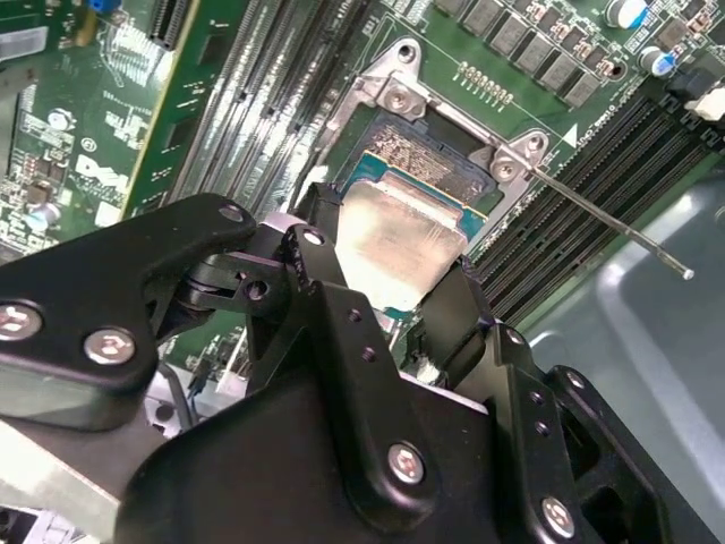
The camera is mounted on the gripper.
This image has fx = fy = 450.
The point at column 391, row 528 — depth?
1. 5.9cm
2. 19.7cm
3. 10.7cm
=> 1.
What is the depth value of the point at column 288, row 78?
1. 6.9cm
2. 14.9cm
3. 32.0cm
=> 2.
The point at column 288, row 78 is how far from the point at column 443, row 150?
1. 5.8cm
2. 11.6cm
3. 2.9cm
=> 1.
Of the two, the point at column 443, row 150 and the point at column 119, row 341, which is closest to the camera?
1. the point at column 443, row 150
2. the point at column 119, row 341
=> 2.
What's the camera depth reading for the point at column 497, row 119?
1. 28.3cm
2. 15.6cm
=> 2.
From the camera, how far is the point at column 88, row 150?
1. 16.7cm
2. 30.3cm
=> 1.
